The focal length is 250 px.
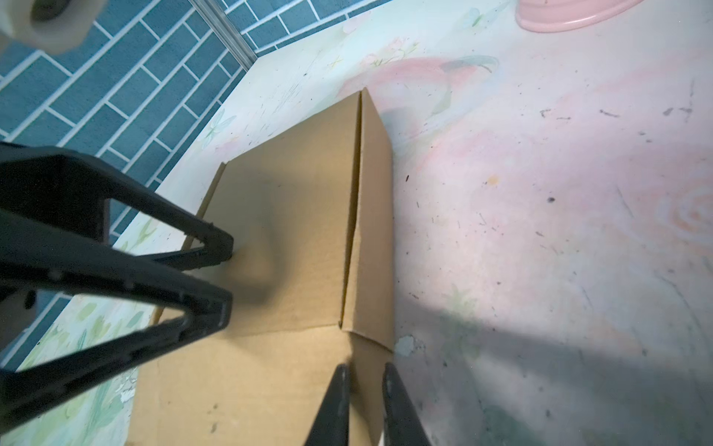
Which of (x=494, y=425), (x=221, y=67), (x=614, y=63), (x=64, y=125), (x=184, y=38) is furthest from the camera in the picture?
(x=221, y=67)

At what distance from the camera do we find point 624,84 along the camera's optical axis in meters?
0.146

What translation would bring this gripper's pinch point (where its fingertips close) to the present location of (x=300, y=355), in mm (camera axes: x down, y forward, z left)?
(-7, 2, 23)

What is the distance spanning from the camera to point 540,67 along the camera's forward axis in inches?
7.14

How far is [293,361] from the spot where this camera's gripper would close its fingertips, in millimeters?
26

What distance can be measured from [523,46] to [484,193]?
0.442 ft

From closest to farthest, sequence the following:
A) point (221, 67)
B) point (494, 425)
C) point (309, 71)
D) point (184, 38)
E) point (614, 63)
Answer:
point (494, 425), point (614, 63), point (309, 71), point (184, 38), point (221, 67)

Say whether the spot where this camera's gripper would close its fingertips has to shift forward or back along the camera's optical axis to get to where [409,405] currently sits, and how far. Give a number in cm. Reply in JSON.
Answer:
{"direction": "back", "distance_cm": 2.1}

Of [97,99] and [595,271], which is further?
[97,99]

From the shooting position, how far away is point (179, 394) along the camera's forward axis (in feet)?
0.406

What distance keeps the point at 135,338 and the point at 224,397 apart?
4.5 cm

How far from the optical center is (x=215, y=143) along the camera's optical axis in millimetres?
445

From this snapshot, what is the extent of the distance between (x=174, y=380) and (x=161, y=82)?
0.603 m

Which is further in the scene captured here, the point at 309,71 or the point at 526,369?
the point at 309,71

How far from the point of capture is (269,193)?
0.533ft

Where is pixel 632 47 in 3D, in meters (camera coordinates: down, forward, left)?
(-0.108, 0.155, -0.166)

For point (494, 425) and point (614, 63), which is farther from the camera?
point (614, 63)

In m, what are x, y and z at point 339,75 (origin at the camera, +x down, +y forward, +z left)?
(-0.198, 0.336, 0.031)

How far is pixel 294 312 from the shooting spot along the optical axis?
10.5 cm

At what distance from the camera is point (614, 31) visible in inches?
6.56

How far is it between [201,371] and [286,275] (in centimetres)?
6.3

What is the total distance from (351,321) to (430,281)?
69 mm

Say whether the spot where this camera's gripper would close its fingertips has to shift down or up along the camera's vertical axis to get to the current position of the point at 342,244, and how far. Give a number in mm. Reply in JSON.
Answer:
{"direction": "up", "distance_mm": 46}

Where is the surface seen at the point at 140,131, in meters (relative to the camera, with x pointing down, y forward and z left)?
(-0.189, 0.494, 0.438)

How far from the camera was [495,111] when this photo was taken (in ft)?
0.596

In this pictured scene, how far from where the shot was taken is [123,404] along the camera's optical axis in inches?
8.89

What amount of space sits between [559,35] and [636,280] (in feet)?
0.593
